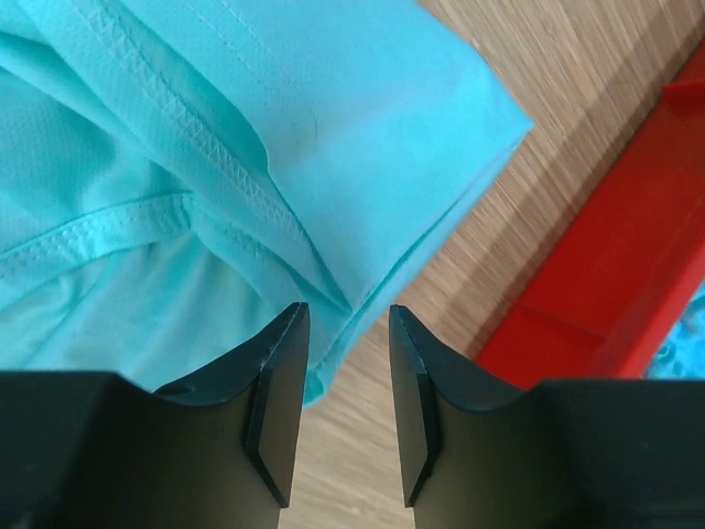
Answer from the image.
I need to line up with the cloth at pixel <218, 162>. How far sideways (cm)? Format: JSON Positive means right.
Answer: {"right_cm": -3.7}
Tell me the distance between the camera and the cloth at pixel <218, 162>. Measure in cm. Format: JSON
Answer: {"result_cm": 12.5}
